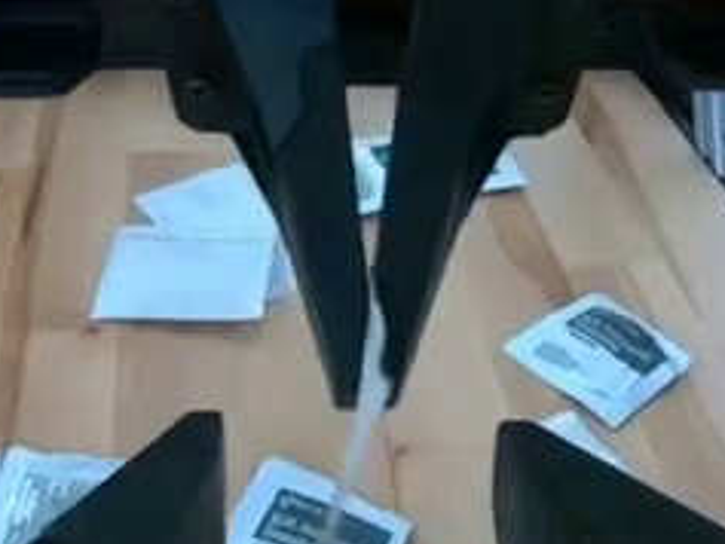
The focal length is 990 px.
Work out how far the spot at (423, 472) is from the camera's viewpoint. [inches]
around 12.4 inches

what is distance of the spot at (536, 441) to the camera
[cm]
around 10.1 centimeters

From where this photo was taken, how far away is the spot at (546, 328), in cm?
around 37.5 centimeters

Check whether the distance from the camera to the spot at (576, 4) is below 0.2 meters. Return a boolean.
true

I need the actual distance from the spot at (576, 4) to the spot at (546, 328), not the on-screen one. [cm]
around 22.9 centimeters

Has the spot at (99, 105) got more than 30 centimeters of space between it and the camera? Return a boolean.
true

